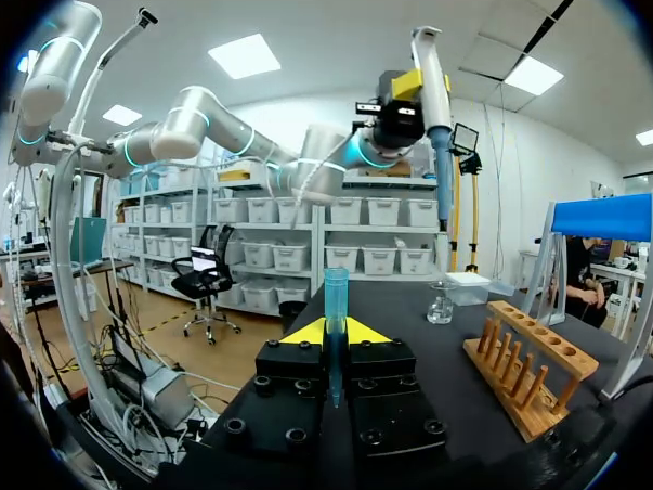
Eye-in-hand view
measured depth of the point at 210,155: 2.54 m
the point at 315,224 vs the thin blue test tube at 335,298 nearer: The thin blue test tube at 335,298
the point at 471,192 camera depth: 2.14 m
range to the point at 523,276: 1.99 m
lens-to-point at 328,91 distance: 2.37 m
